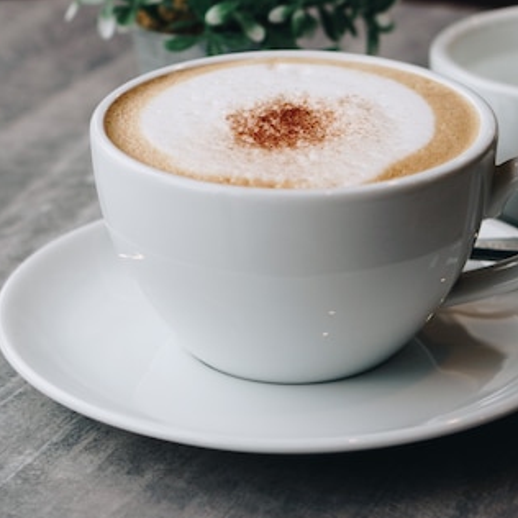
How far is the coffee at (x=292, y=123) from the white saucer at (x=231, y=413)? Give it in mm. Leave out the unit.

77

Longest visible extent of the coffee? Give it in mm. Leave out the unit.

96

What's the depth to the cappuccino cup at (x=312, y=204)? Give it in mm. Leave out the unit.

466

